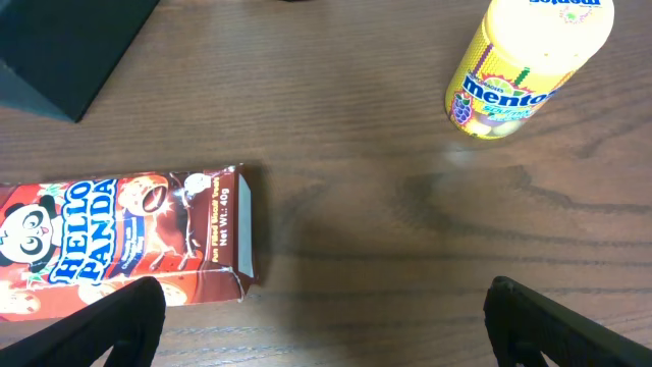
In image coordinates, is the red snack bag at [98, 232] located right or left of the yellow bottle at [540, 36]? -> Left.
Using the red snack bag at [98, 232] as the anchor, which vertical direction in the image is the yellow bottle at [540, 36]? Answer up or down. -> Up.
